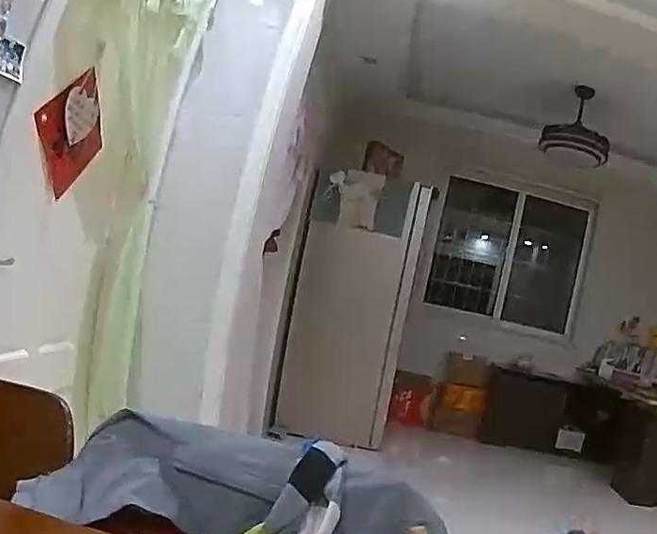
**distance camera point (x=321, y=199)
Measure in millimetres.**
3638 millimetres

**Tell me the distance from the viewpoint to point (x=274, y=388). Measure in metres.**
3.483 metres

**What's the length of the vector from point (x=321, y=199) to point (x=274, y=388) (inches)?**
47.1 inches

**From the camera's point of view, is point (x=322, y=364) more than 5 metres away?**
no

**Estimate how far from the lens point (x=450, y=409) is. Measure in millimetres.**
4338 millimetres

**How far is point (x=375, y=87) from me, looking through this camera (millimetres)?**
4121 millimetres

